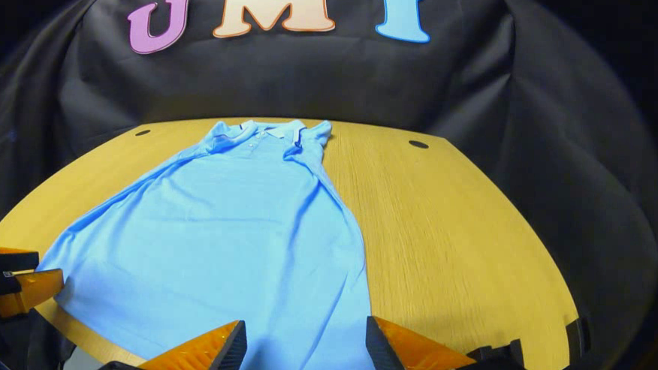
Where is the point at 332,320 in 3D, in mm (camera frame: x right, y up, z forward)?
(5, -125, 168)

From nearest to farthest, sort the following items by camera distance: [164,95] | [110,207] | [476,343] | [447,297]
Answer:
[476,343]
[447,297]
[110,207]
[164,95]

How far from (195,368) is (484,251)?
1.091 ft

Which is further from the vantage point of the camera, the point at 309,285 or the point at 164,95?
the point at 164,95

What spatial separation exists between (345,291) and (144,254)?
222 millimetres

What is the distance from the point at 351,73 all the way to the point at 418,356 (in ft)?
2.436

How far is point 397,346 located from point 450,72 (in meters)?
0.843

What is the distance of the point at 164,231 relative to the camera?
0.768 ft

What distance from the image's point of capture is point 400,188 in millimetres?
378

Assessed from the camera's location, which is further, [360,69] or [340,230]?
[360,69]

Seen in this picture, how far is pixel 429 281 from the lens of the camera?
0.213 meters

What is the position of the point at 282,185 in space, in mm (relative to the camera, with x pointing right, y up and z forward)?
(-69, 0, 349)

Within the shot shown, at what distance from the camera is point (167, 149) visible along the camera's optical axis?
0.463 meters

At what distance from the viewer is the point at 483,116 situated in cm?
71.8

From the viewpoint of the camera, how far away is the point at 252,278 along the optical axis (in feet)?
0.647

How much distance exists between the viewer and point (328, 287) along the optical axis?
0.200 metres

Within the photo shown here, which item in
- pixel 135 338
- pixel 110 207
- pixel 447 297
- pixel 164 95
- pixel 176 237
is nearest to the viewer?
pixel 135 338

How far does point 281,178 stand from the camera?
367mm

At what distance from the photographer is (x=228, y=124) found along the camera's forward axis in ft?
2.158

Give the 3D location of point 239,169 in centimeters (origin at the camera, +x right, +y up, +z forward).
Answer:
(-14.9, 3.2, 38.3)

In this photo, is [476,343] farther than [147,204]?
No

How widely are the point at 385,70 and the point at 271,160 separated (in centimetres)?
50.2

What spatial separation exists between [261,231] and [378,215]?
0.151 metres
